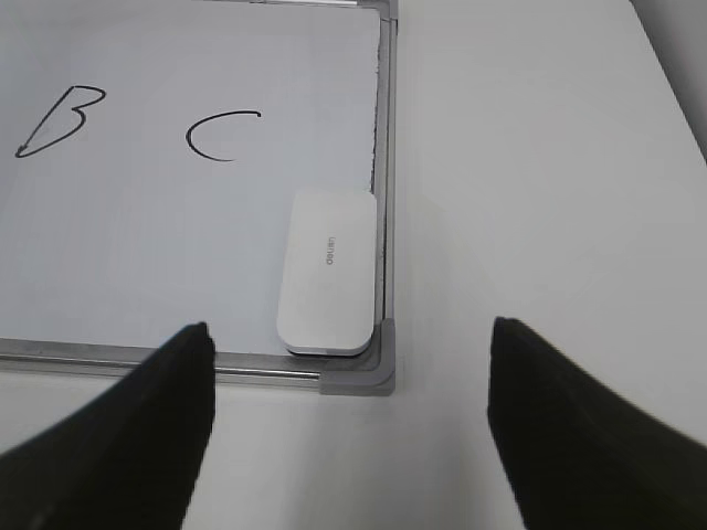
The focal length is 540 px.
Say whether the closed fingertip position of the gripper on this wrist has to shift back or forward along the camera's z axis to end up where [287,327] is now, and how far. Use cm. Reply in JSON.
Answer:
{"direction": "forward", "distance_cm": 20.9}

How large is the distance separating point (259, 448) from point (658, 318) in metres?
0.279

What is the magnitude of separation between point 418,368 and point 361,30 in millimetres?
377

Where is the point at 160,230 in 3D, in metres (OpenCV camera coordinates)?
(-0.146, -0.011, 0.408)

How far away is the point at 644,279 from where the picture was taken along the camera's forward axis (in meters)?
0.395

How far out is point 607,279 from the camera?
39.4cm

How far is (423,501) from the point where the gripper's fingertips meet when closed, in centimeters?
22.0

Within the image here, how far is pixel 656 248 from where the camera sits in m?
0.412

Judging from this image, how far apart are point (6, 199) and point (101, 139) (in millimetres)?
87

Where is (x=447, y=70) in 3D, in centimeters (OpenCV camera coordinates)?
(9.2, -17.5, 54.6)

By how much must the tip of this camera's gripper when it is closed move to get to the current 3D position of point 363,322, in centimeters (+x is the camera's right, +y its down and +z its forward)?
(0.6, 2.3, 21.1)

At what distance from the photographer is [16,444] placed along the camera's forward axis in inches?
12.61

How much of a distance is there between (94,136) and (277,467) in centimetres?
32.4

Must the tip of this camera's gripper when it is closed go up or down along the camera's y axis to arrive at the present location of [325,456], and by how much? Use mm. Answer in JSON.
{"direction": "down", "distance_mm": 98}

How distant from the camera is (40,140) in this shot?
0.465 m

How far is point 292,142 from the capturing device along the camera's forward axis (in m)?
0.467

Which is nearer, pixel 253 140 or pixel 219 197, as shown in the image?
pixel 219 197

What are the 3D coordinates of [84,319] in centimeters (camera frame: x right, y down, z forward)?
(-18.0, 5.0, 36.2)

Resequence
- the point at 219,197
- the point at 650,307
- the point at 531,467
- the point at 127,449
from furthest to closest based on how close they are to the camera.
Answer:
the point at 219,197, the point at 650,307, the point at 531,467, the point at 127,449

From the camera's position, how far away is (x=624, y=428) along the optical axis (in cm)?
7.8

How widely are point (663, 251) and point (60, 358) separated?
1.401 feet

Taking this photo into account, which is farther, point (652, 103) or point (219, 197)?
point (652, 103)

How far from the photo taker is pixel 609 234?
42.0cm

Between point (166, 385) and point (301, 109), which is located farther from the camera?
point (301, 109)

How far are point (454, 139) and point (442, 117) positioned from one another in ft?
0.103

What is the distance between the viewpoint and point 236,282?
38.1cm

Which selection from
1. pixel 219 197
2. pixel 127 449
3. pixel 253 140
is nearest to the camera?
pixel 127 449
